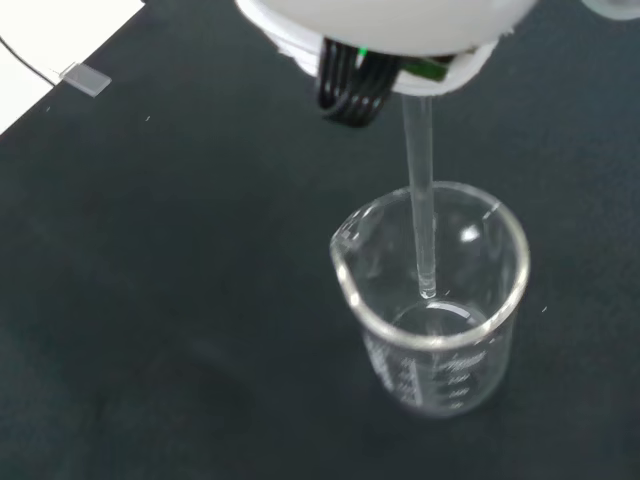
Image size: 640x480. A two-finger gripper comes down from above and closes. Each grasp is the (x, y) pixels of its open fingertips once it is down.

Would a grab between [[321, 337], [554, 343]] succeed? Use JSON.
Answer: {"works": true}

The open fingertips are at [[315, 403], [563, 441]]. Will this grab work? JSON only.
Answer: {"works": false, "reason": "misses"}

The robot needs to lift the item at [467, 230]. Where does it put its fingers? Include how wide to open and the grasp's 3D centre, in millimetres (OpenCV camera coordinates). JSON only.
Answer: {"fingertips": [[321, 300], [546, 284]], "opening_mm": 90, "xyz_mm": [44, 21, 249]}

